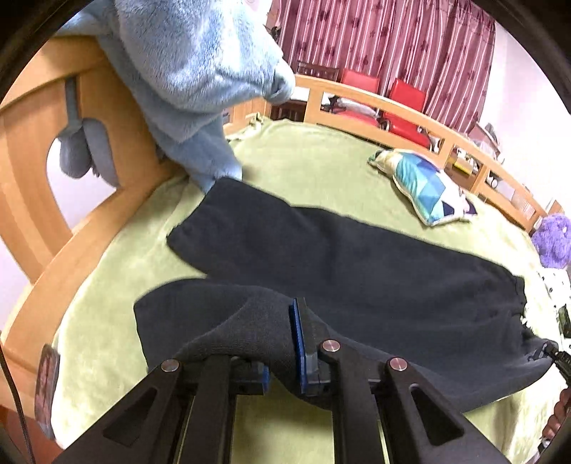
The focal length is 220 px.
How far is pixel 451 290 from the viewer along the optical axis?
1.099 ft

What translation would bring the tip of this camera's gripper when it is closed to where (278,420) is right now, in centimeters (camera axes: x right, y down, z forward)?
(-0.3, 14.9, 5.1)

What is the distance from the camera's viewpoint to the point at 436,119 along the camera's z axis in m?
1.564

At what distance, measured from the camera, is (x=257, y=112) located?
83.6 cm

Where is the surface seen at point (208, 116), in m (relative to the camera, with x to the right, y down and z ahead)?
(-0.122, -0.220, 0.305)

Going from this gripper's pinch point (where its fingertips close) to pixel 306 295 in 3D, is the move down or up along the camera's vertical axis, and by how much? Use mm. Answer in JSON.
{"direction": "down", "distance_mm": 32}

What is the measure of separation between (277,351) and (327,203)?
446 mm

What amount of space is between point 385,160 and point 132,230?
73.5 cm

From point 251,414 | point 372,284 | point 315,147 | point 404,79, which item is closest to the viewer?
point 251,414

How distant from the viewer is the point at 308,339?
78mm

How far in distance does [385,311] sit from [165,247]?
362 millimetres

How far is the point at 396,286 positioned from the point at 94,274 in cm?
50.3

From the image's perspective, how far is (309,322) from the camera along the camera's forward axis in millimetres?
89

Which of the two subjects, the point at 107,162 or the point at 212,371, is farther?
the point at 107,162

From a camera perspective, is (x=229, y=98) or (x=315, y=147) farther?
(x=315, y=147)

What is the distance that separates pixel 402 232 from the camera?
16.97 inches

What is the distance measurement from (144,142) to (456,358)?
0.669 m

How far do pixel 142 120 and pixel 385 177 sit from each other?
0.697m

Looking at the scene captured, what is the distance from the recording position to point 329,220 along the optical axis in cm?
41.0

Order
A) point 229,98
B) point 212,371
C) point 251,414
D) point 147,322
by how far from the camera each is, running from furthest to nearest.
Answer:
point 229,98, point 147,322, point 251,414, point 212,371

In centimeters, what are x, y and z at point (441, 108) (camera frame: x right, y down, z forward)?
(163.8, -144.0, 145.5)

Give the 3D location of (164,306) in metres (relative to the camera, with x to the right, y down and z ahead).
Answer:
(-0.142, 0.071, 0.233)

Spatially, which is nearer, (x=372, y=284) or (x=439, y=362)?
(x=439, y=362)

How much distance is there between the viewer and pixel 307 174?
0.572 metres

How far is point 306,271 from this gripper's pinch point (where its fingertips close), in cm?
20.9

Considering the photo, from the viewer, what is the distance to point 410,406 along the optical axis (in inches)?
1.69

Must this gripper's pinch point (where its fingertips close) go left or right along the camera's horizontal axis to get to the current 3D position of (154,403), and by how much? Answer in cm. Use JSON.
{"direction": "left", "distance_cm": 3.7}
